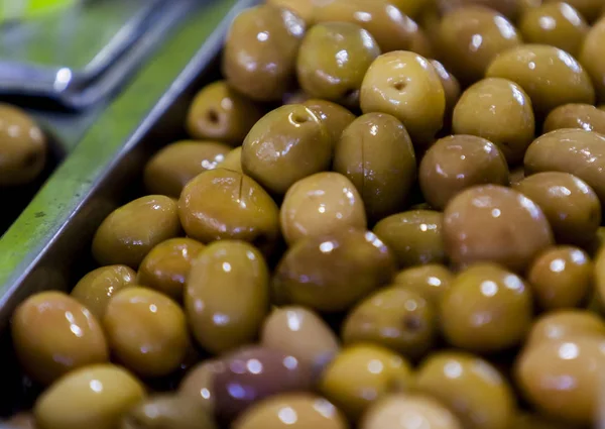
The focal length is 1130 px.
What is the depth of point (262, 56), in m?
0.293
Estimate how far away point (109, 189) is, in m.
0.290
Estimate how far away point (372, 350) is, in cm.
21.5
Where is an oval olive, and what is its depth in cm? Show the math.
Location: (333, 271)
Edge pixels: (272, 285), (391, 255)
Span in the image = √((391 − 272)² + (285 − 255)²) = 123 px
True span ≈ 2.5 cm
Distance = focal length × true span ÷ span in the image = 1130 × 2.5 ÷ 123 = 23.0 cm
